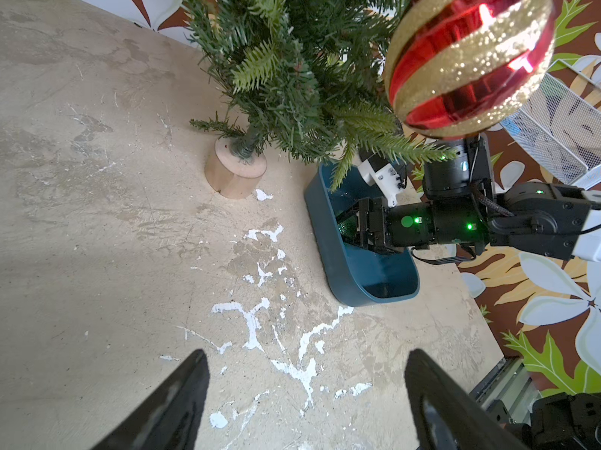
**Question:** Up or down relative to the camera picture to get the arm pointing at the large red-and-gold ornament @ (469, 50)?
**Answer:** up

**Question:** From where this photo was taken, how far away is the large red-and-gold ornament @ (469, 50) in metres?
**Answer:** approximately 0.111 meters

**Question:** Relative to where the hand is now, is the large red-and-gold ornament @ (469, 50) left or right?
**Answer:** right

